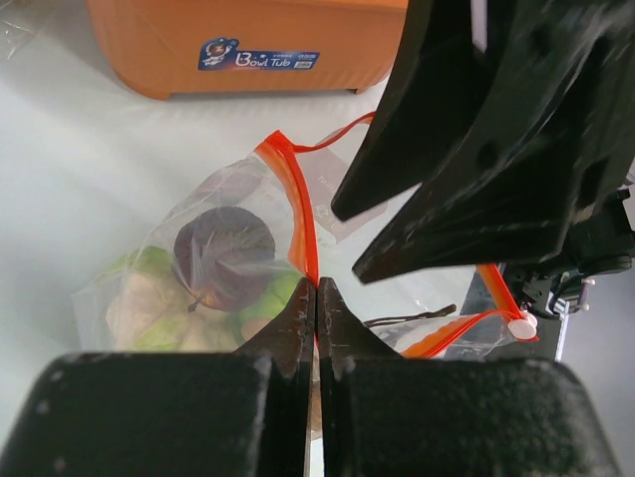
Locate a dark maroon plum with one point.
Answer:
(223, 243)

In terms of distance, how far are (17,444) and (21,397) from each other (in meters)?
0.35

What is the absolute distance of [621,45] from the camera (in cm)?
10.3

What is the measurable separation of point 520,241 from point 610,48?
0.232 feet

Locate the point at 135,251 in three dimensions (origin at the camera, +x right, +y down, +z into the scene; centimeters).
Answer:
(-16.3, 1.1, 34.9)

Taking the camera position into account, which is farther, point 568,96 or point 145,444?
point 568,96

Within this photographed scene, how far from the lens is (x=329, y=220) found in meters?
0.45

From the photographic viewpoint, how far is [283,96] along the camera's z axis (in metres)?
0.47

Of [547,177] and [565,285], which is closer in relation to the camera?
[547,177]

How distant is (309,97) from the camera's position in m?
0.49

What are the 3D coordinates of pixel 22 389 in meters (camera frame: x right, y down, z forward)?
(-0.224, 0.115, 0.295)

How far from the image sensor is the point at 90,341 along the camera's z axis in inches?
12.35

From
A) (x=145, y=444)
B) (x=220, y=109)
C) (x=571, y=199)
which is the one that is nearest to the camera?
(x=145, y=444)

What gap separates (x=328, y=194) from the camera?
0.46 metres

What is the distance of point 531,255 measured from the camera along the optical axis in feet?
0.50

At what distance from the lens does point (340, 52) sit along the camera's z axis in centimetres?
40.6

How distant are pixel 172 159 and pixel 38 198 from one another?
12.2cm

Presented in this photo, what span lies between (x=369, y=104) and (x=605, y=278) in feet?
1.49
